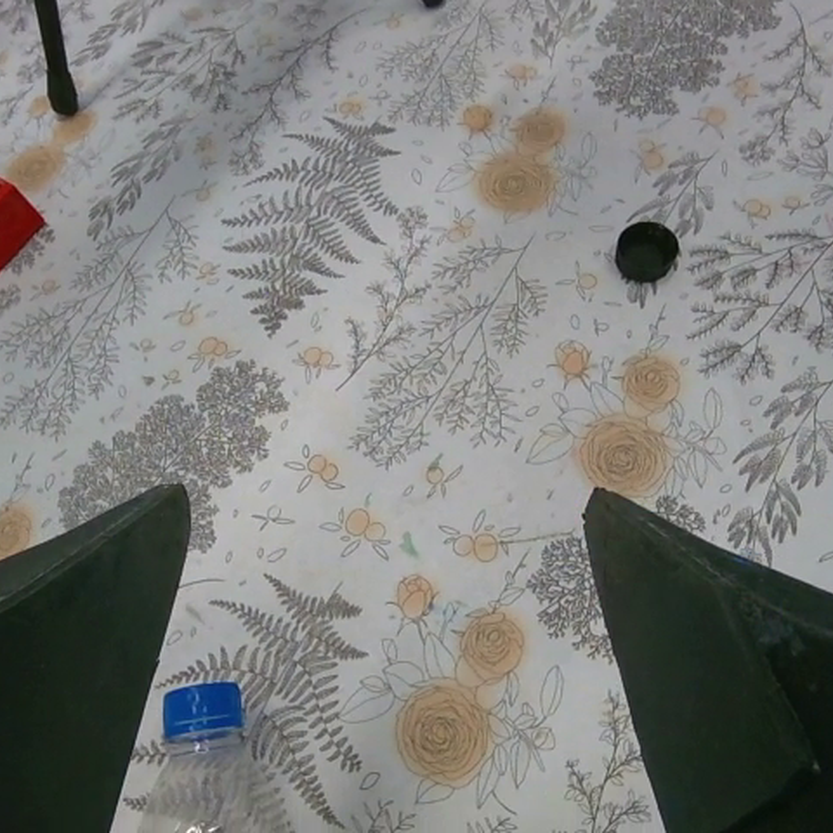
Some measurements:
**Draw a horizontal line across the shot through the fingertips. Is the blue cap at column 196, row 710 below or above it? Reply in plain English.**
The blue cap at column 196, row 710 appears below the fingertips in the shot.

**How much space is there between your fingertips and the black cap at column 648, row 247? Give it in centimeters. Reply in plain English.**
26 cm, roughly.

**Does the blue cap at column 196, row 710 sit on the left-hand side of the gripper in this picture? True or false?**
True

